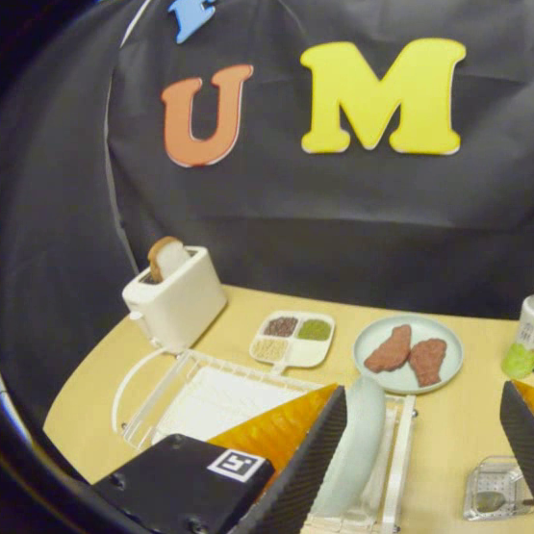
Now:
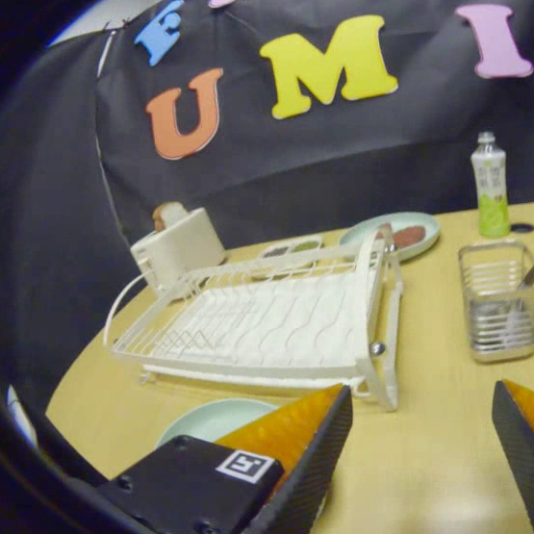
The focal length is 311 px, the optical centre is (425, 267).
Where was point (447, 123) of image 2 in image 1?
[502, 213]
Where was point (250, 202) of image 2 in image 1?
[260, 237]
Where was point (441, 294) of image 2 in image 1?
[445, 448]
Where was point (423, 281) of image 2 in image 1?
[433, 418]
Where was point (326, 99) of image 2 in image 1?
[369, 143]
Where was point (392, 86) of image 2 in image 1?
[452, 146]
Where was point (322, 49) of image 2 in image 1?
[379, 73]
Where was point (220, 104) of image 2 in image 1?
[243, 113]
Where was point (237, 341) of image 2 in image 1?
hidden
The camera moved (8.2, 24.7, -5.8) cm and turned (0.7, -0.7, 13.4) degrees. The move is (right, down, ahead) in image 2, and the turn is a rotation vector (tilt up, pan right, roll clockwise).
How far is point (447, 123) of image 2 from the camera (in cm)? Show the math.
Same point in image 1: (502, 213)
Lens distortion: too large to triangulate
Estimated depth ≈ 72.1 cm
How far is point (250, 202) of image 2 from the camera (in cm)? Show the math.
Same point in image 1: (260, 237)
Lens distortion: too large to triangulate
Estimated depth ≈ 79.1 cm
